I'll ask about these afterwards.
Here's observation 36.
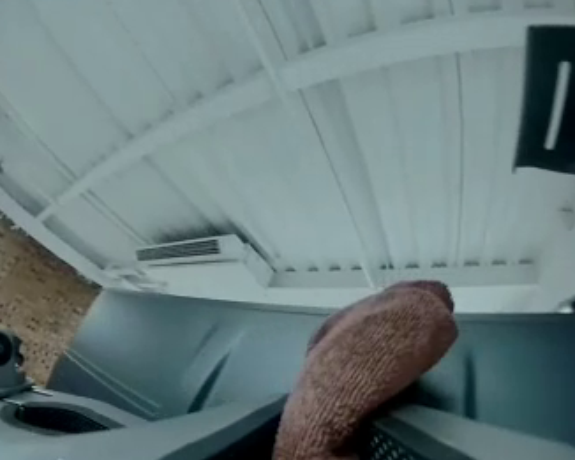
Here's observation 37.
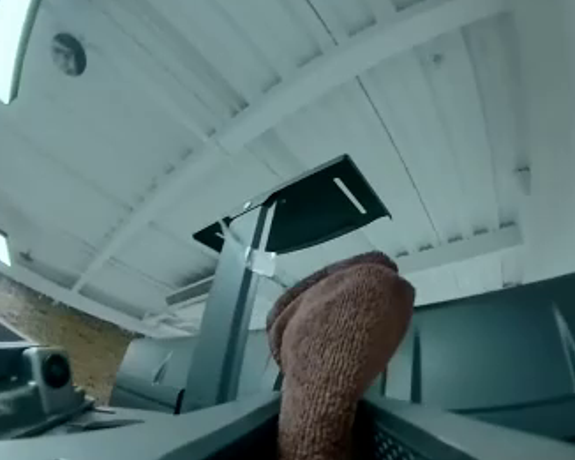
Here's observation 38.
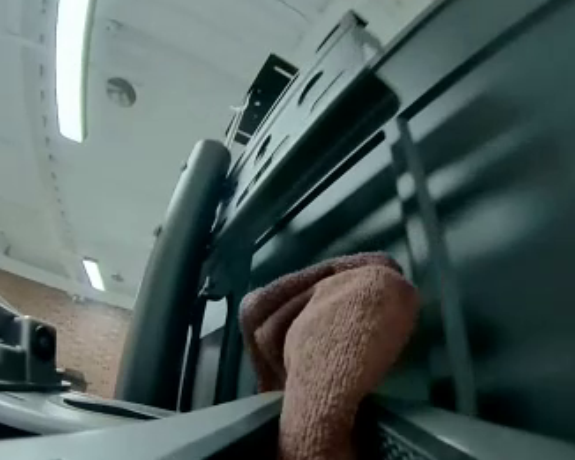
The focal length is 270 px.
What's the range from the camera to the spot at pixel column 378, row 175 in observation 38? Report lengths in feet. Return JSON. {"result_ft": 0.7}
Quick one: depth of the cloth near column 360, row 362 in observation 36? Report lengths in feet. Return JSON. {"result_ft": 0.3}
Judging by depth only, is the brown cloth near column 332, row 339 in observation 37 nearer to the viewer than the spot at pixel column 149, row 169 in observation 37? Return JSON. {"result": true}
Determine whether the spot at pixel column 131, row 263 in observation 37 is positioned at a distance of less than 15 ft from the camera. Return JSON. {"result": true}
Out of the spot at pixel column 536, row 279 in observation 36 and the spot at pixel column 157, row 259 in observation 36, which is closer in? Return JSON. {"result": "spot at pixel column 536, row 279 in observation 36"}
